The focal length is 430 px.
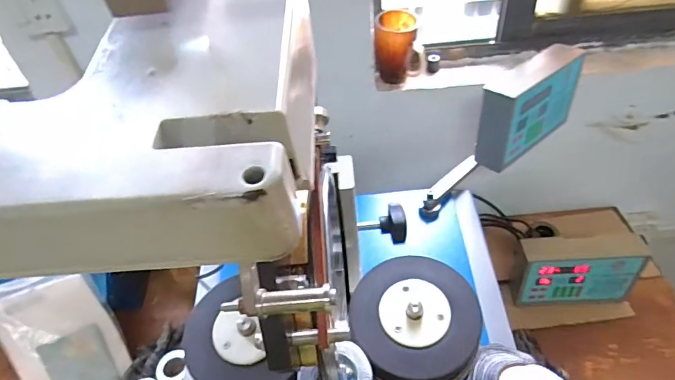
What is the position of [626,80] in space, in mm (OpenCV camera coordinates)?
(586, -221, 871)

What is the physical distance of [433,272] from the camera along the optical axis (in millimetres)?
457

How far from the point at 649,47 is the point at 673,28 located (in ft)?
0.17

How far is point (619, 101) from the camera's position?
0.89 meters

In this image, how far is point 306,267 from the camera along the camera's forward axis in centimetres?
38.0

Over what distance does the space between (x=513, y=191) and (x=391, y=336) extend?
1179 mm

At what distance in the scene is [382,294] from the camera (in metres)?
0.45

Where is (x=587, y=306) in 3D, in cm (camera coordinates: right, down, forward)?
(53.3, 24.8, 90.2)

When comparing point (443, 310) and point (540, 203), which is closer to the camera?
point (443, 310)

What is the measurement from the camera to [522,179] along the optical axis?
1431 mm

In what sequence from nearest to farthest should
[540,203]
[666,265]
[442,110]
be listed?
[442,110] → [540,203] → [666,265]

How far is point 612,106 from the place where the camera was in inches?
35.57

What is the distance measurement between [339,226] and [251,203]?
1.622 feet

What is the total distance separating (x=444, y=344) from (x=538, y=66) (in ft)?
1.85

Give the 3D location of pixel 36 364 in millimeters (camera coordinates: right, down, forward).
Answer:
(-564, 327, 819)

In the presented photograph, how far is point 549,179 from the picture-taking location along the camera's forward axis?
1400mm

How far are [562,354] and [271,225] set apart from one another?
899 mm

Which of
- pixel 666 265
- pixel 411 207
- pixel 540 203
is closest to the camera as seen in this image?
pixel 411 207

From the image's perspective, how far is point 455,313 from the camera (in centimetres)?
43.0

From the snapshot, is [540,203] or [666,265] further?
[666,265]

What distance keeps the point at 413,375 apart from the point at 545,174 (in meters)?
1.18

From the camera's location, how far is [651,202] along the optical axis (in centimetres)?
155.3

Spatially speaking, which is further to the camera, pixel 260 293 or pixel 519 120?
pixel 519 120
